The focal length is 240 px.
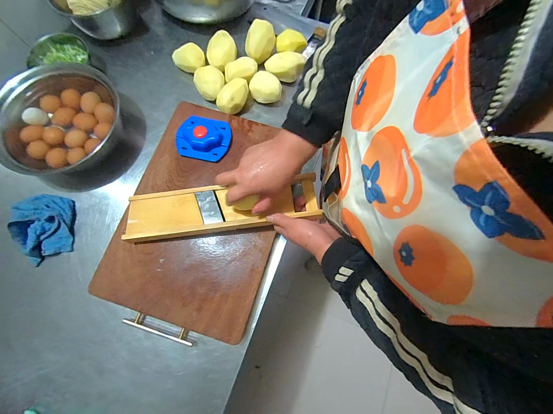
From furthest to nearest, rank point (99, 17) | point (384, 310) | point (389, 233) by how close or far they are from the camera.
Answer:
point (99, 17), point (384, 310), point (389, 233)

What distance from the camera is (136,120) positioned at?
62.9cm

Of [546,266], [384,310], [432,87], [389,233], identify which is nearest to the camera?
[546,266]

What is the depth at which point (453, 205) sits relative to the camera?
158mm

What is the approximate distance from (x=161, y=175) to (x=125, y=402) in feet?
1.511

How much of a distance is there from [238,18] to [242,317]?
791 mm

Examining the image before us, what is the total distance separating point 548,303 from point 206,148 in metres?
0.546

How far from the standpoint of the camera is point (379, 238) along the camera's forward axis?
0.227 meters

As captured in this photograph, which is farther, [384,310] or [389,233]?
[384,310]

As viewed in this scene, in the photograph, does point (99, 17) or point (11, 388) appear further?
point (99, 17)

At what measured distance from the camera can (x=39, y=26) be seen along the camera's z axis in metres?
0.572

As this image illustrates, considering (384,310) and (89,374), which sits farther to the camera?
(89,374)

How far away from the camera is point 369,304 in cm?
30.6

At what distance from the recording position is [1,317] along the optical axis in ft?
1.596

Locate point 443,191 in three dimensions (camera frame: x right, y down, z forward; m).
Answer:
(0.113, -0.010, 0.159)

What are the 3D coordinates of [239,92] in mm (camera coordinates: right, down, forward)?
(-88, -277, 567)

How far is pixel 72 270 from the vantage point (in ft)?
1.678

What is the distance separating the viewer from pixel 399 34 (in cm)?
19.4

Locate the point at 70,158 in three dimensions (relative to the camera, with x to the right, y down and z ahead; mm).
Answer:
(-465, -110, 529)

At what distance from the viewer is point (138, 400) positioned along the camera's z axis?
1.508 feet

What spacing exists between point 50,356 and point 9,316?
124 mm

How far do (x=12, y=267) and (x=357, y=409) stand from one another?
171.6 centimetres

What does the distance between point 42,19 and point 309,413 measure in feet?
6.551
